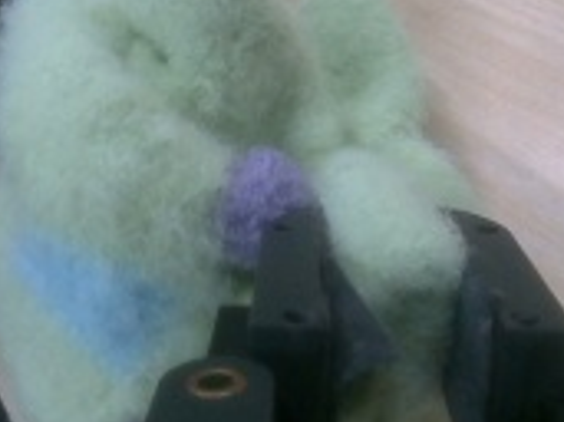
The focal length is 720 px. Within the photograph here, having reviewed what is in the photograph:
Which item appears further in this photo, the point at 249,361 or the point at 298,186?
the point at 298,186

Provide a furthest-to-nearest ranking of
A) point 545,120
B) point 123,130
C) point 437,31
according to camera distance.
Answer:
point 437,31 → point 545,120 → point 123,130

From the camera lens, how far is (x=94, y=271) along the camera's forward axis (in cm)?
9.5

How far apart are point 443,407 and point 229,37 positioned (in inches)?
2.29

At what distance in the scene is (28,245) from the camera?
0.328 ft

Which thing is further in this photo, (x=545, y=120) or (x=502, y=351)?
(x=545, y=120)

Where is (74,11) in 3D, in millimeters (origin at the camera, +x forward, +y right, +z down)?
(102, -29, -28)

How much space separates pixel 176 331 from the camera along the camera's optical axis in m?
0.097

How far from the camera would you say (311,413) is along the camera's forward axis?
0.072 metres

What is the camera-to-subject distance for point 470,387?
78 mm

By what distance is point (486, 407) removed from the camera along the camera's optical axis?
0.238ft

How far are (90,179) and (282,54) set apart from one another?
1.42 inches

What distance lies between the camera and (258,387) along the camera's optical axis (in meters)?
0.067

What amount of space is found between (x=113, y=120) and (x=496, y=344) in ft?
0.180

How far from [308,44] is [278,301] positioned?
0.059m

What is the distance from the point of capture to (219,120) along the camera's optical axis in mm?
105

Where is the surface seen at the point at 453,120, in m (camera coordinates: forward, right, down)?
(0.144, 0.035, -0.018)

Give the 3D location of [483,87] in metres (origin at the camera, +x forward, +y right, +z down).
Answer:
(0.143, 0.041, -0.025)

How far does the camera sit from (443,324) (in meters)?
0.086

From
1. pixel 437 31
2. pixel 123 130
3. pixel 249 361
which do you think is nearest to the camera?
pixel 249 361

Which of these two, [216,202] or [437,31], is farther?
[437,31]

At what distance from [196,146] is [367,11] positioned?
1.95 inches
